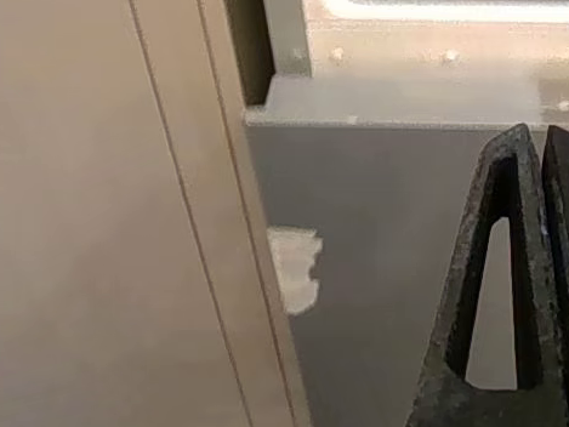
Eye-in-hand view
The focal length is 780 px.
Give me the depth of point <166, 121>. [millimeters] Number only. 690
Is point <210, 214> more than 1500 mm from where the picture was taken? No
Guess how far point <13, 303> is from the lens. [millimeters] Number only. 891
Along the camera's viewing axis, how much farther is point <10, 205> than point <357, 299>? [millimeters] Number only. 142
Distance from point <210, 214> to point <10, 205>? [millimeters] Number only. 185
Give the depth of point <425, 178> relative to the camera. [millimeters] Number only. 556
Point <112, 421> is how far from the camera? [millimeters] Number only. 1003
